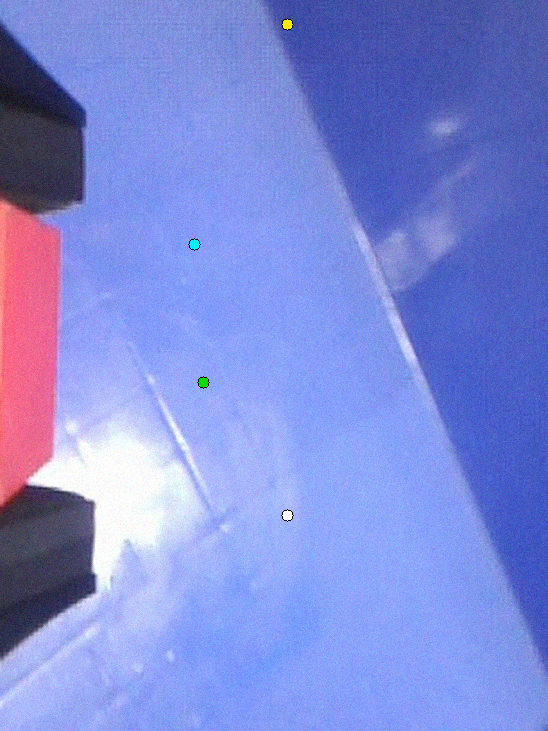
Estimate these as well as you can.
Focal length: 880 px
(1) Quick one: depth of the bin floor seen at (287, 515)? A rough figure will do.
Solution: Around 0.36 m.
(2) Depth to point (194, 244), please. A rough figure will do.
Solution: Around 0.34 m.
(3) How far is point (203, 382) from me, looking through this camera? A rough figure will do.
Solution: Around 0.34 m.
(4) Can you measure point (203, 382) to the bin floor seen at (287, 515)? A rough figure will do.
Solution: Around 0.07 m.
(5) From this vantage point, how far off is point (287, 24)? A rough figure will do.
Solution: Around 0.35 m.
